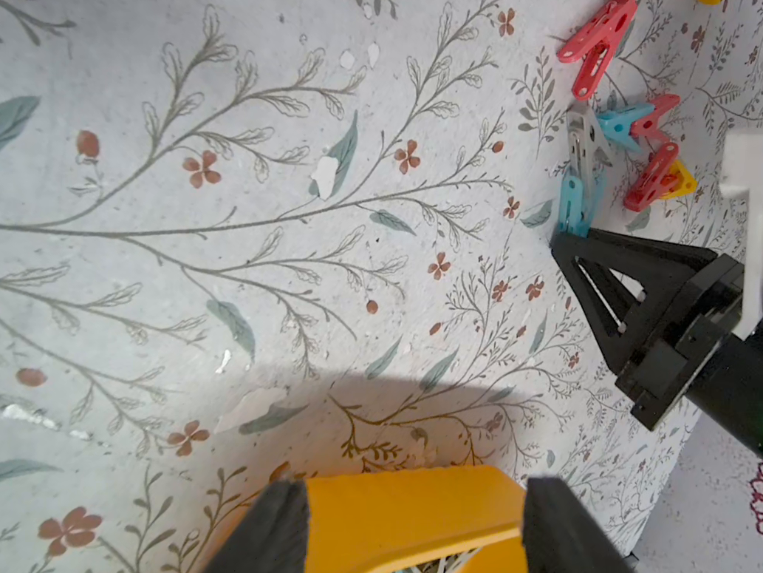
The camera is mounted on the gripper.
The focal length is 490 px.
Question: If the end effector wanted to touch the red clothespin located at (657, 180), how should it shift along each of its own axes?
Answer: Right: 6.4 in, then down: 1.7 in, then forward: 10.4 in.

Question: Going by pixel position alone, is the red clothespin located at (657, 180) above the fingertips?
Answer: Yes.

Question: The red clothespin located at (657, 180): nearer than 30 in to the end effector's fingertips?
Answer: Yes.

